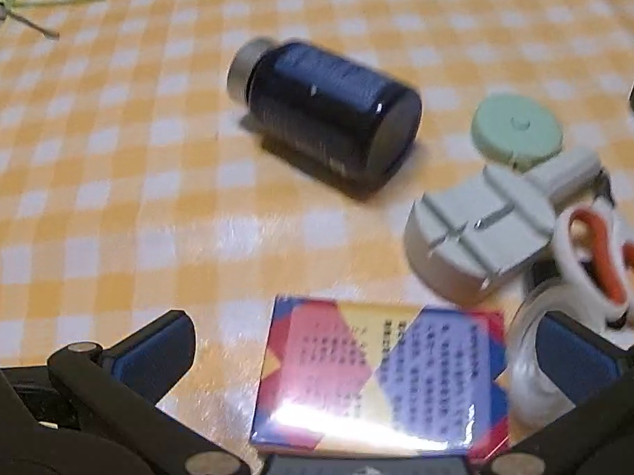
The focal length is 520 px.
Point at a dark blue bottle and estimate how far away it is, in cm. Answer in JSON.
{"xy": [328, 112], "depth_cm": 22.6}
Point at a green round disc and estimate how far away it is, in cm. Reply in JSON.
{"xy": [516, 125], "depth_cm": 26.6}
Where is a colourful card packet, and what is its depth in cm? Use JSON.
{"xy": [381, 374], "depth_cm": 17.5}
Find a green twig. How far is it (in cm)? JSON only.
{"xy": [34, 5], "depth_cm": 36.8}
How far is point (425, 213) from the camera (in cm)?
22.0
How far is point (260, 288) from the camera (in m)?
0.216
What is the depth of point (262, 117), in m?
0.250
